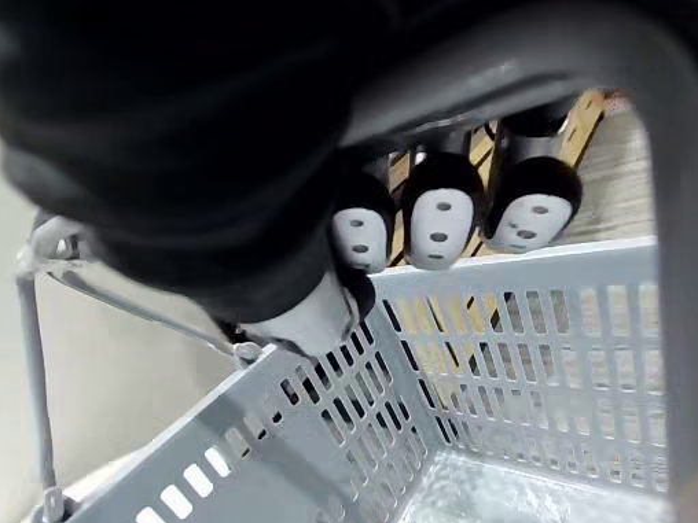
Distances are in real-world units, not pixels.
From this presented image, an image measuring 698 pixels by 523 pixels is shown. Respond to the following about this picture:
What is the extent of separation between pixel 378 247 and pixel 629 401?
22.6 cm

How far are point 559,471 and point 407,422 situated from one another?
116mm

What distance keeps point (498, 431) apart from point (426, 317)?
0.11 m

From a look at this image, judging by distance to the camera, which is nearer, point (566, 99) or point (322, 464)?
point (566, 99)

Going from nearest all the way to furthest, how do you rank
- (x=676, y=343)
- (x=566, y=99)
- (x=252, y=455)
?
(x=676, y=343)
(x=566, y=99)
(x=252, y=455)

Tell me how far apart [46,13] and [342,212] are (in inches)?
2.16

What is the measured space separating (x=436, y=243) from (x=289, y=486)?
0.702 feet

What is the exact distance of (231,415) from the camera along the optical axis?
0.23 meters

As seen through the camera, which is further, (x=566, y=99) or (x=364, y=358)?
(x=364, y=358)

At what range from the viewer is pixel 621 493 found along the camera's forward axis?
0.26 m

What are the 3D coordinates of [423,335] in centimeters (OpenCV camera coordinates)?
(5.6, 5.6, 30.7)

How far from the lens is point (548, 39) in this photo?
49 millimetres

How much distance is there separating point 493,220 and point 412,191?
24 mm

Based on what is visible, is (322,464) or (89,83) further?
(322,464)

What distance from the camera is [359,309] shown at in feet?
0.37

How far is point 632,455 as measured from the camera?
251 millimetres

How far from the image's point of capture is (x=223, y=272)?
2.83 inches

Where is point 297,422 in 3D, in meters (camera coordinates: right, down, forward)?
(-0.033, 0.102, 0.259)

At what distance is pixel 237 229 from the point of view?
0.07 metres

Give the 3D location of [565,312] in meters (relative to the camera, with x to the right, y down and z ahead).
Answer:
(0.124, 0.029, 0.233)

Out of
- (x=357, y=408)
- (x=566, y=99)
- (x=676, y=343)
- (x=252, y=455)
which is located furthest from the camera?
(x=357, y=408)

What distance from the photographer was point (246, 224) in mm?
66

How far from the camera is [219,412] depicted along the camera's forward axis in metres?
0.22
